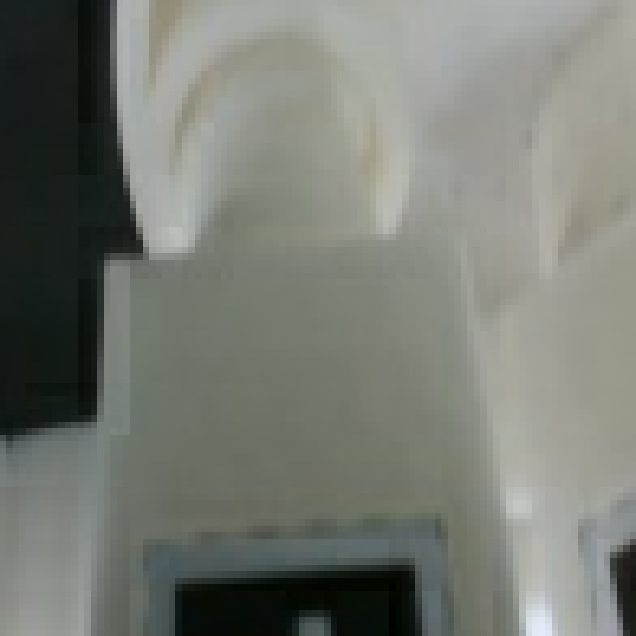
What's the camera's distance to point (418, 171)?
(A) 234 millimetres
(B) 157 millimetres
B
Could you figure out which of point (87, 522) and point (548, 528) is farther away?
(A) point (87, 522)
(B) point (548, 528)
A
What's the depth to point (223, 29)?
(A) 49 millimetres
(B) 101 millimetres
B
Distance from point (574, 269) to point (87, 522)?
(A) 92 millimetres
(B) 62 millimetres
A
